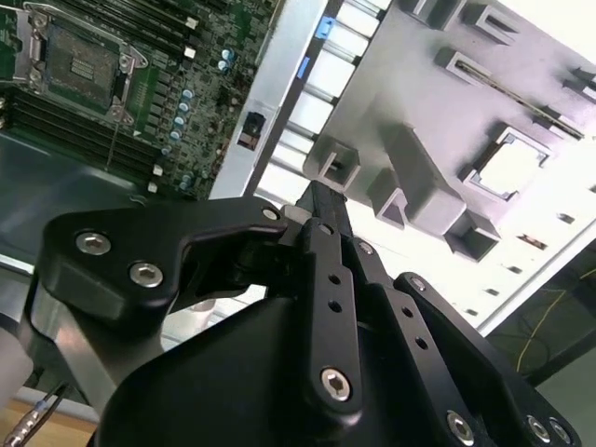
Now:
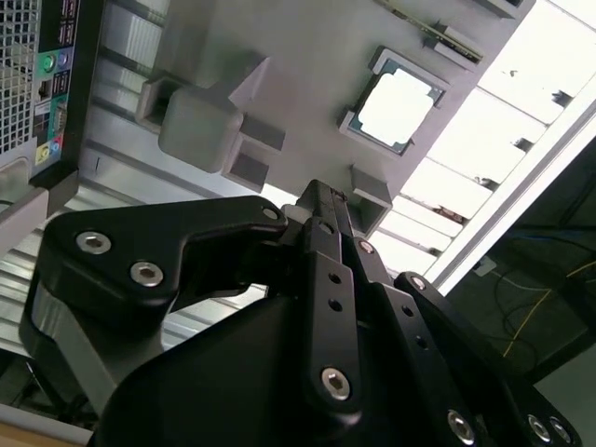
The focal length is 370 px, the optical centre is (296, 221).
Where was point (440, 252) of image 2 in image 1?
[521, 271]
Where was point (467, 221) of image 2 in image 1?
[545, 246]
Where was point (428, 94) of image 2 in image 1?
[536, 158]
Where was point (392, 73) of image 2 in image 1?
[510, 143]
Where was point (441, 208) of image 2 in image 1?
[525, 236]
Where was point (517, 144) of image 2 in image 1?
[591, 189]
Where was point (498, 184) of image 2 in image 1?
[573, 218]
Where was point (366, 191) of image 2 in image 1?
[483, 229]
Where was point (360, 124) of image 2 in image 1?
[480, 178]
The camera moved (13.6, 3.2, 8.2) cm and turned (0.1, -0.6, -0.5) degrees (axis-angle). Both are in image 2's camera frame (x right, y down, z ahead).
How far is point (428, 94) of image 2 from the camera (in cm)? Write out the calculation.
Match in image 1: (536, 158)
Lens distortion: small
Without the rotation = (536, 158) rotated by (-0.1, 0.6, 0.5) degrees = (542, 160)
Disparity in x = 542 - 428 = 114 px
Pixels from centre = 542 - 296 = 246 px
Depth = (focal length × move right - pixels from centre × move ahead) / disparity = (370 × 13.6 - 246 × 8.2) / 114 = (5032 - 2017.2) / 114 = 3014.8 / 114 = 26.4 cm
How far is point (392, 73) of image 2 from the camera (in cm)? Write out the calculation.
Match in image 1: (510, 143)
Lens distortion: small
Without the rotation = (510, 143) rotated by (-0.1, 0.6, 0.5) degrees = (516, 145)
Disparity in x = 516 - 392 = 124 px
Pixels from centre = 516 - 296 = 220 px
Depth = (focal length × move right - pixels from centre × move ahead) / disparity = (370 × 13.6 - 220 × 8.2) / 124 = (5032 - 1804) / 124 = 3228 / 124 = 26.0 cm
